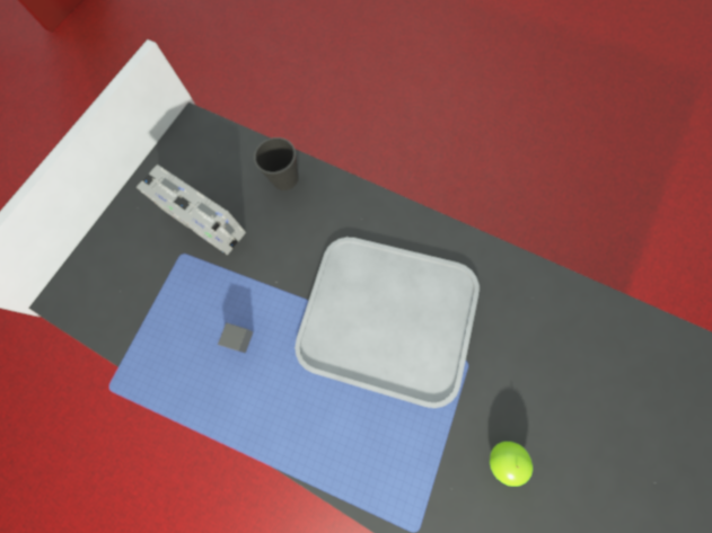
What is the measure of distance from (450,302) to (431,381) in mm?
147

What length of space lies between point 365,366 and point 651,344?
1.645 ft

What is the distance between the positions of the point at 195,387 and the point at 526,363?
595 mm

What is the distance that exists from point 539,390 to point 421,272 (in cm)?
28.8

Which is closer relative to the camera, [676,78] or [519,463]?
[519,463]

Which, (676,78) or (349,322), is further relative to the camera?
(676,78)

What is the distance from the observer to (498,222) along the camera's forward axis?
146.1 centimetres

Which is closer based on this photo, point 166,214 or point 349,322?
point 349,322

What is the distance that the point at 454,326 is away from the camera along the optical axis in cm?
71.3

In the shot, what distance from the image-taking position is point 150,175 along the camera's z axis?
745mm

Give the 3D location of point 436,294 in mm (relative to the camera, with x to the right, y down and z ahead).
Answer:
(150, 53, 733)

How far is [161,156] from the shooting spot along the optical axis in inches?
34.53

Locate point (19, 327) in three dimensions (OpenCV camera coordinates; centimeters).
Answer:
(-126.0, 22.9, 146.1)

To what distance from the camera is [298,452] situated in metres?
0.668

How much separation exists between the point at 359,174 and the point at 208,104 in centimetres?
77.0

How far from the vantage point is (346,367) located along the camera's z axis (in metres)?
0.703

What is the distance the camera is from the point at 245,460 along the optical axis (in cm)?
126.6

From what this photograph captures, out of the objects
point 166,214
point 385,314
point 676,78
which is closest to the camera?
point 385,314

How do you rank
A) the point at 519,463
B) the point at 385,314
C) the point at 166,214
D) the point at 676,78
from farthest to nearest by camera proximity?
1. the point at 676,78
2. the point at 166,214
3. the point at 385,314
4. the point at 519,463

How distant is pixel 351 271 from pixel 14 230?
0.608 m

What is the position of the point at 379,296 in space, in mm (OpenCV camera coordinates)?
(45, 58, 739)

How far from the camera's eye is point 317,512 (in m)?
1.206

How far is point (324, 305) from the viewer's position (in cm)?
74.1
